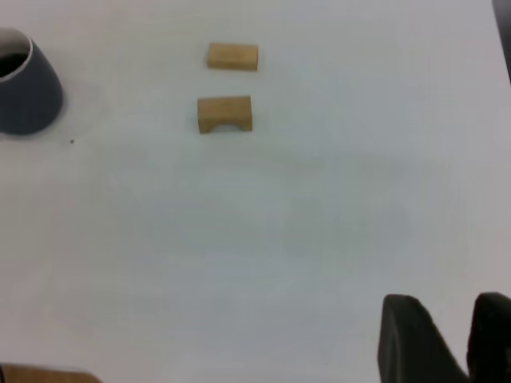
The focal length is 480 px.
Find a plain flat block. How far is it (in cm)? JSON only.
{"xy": [232, 57], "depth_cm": 64.1}
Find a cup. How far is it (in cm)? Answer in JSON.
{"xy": [24, 92], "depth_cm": 54.5}
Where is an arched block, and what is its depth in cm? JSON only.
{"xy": [224, 114], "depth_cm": 57.2}
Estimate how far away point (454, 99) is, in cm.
62.6
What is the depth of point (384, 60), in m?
0.66
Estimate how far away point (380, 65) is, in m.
0.65
